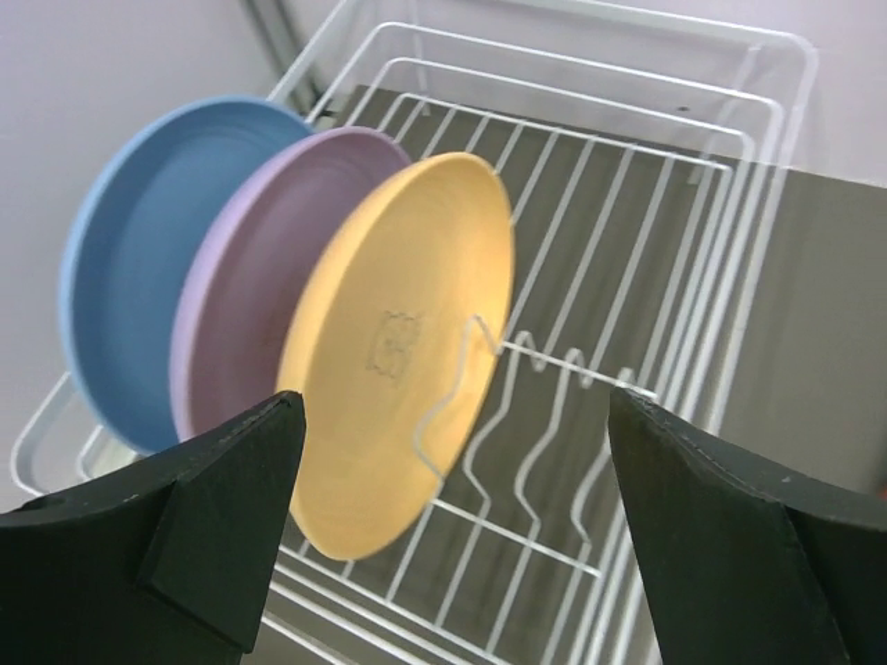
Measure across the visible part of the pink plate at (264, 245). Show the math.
True size ≈ 14.6 cm
Edge pixels: (175, 422), (350, 127)
Size in pixels = √((350 - 175)² + (422 - 127)²) = 343 px
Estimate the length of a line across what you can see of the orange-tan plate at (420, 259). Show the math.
True size ≈ 17.4 cm
Edge pixels: (308, 537), (469, 154)
Size in pixels = √((469 - 308)² + (537 - 154)²) = 415 px
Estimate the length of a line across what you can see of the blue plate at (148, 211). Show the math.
True size ≈ 15.5 cm
Edge pixels: (93, 406), (228, 97)
Size in pixels = √((228 - 93)² + (406 - 97)²) = 337 px
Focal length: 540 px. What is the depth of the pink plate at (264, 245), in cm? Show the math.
Depth = focal length × true size / size in pixels = 540 × 14.6 / 343 = 23.0 cm
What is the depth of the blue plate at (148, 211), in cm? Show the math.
Depth = focal length × true size / size in pixels = 540 × 15.5 / 337 = 24.8 cm
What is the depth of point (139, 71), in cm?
37.3
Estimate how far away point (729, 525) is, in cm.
8.2
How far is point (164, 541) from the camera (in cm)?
8.0
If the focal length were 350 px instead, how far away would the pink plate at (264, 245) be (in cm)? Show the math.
Depth = focal length × true size / size in pixels = 350 × 14.6 / 343 = 14.9 cm
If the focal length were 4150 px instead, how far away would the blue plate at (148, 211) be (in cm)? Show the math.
Depth = focal length × true size / size in pixels = 4150 × 15.5 / 337 = 190.9 cm
